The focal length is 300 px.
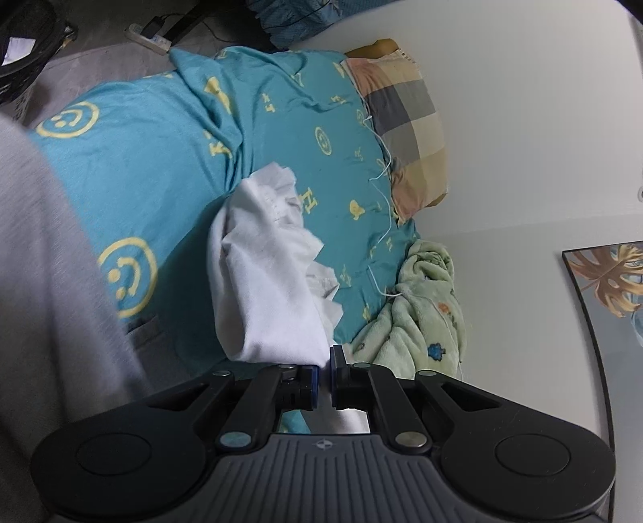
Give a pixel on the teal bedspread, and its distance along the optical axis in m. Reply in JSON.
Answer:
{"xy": [160, 160], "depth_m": 0.298}

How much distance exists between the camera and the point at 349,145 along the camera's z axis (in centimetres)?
81.2

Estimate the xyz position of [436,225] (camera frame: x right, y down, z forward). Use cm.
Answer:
(66.3, -33.3, 166.8)

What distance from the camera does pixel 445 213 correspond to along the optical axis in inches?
62.58

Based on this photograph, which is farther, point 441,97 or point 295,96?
point 441,97

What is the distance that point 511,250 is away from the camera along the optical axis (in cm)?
134.5

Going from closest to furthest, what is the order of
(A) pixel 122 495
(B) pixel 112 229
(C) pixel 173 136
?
(A) pixel 122 495 < (B) pixel 112 229 < (C) pixel 173 136

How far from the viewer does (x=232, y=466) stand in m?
0.051

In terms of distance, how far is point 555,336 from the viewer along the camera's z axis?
0.906m

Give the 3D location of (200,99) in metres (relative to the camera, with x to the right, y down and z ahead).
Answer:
(-0.182, -0.268, 0.356)

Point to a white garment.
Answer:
(265, 281)

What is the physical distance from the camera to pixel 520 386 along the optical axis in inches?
33.35

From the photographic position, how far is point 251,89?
0.451 meters

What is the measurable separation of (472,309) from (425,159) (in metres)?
0.693

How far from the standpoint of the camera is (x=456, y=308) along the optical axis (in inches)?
35.08

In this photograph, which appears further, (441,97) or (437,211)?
(437,211)

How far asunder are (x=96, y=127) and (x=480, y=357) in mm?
1246

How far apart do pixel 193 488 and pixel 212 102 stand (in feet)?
1.494

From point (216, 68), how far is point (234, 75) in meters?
0.035
